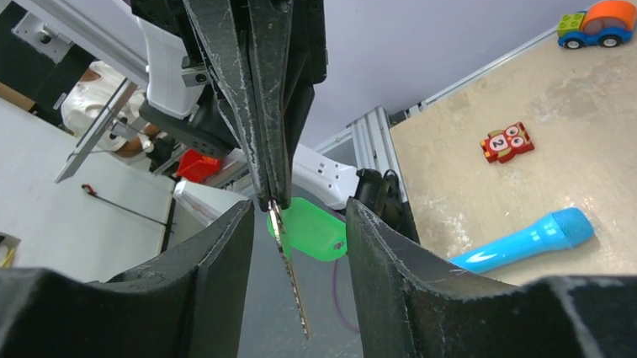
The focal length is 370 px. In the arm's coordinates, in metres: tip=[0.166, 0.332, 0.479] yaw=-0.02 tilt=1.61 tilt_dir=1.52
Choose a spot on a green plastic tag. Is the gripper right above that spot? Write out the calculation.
Green plastic tag: pixel (312, 228)
Where the gripper would land: (295, 225)
Offset right in the image ≈ -0.003 m
Offset up in the image ≈ 0.008 m
Image right, in the arm's axes = (cos(yaw), sin(yaw)) = (cos(-0.02), sin(-0.02)) = (1.000, -0.020)
Image up, in the arm's axes = (-sin(yaw), cos(yaw)) = (0.020, 1.000)
Move = offset right × image right + offset up × image up = -0.003 × (1.000, -0.020) + 0.008 × (0.020, 1.000) = (-0.003, 0.008) m
Target = tip + move = (0.166, 0.332) + (-0.003, 0.008) = (0.163, 0.340) m
Distance to move = √((-0.003)² + 0.008²) = 0.009 m
Lined up (within 0.02 m)? 0.009 < 0.02, so yes
